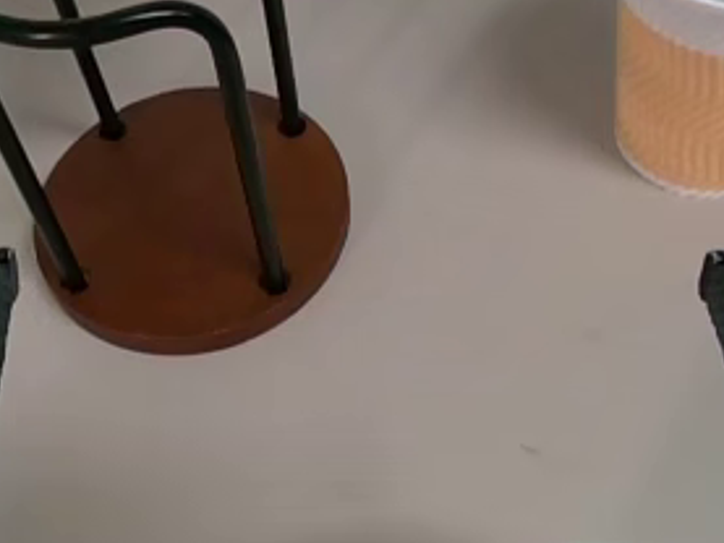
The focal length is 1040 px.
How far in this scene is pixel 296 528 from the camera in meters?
0.283

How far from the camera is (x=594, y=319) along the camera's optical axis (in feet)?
1.028

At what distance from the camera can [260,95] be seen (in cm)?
35.8

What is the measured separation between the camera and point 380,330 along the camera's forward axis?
1.032 ft

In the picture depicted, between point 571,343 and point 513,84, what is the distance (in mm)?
102

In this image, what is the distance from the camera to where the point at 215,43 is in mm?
233

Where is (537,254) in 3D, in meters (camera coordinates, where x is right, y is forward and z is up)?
(0.053, 0.326, 0.006)

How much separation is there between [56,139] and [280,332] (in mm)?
117

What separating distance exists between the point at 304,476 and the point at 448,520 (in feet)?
0.133

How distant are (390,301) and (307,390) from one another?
3.9 centimetres

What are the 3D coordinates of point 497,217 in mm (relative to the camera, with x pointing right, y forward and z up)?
(43, 334, 17)

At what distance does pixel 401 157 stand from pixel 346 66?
1.86 inches

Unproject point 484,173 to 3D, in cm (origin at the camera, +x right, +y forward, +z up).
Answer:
(4.0, 34.3, 3.3)

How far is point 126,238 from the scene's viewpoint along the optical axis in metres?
0.328

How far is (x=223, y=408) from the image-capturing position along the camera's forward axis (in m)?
0.303

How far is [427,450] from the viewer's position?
294mm

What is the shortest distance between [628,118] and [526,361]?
0.080 meters

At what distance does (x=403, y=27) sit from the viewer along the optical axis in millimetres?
382
